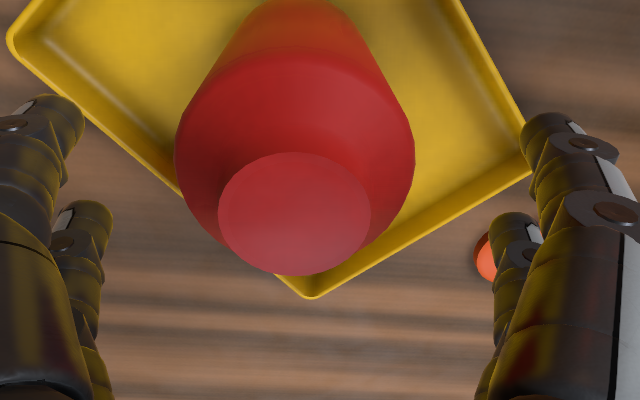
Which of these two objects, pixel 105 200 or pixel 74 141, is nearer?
pixel 74 141

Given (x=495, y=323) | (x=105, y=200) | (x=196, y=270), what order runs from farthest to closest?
(x=196, y=270), (x=105, y=200), (x=495, y=323)

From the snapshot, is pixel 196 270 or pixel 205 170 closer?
pixel 205 170

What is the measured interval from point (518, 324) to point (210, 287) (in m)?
0.217

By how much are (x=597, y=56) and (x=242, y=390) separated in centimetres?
30.4

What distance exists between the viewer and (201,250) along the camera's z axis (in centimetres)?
23.4

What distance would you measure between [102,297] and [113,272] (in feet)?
0.078

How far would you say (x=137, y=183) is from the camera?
20.9 cm

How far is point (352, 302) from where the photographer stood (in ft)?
0.860

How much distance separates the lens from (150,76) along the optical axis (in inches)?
6.95

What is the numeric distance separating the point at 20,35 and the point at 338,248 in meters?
0.148

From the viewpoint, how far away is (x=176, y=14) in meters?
0.163

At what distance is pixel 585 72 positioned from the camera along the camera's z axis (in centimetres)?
18.5

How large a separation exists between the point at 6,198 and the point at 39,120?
3.7 centimetres

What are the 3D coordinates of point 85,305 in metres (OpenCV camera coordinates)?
(-0.060, 0.027, 0.105)

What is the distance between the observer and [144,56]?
6.76 inches

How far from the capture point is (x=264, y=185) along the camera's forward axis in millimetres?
81

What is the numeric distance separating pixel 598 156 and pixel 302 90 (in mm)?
72

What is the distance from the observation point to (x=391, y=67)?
0.178 metres

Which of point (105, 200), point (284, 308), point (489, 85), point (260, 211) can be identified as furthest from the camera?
point (284, 308)

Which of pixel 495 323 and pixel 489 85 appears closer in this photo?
pixel 495 323

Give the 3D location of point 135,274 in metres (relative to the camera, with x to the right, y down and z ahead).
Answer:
(-0.109, 0.044, 0.243)

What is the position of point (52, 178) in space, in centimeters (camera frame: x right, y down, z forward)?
(-6.0, -0.5, 9.2)
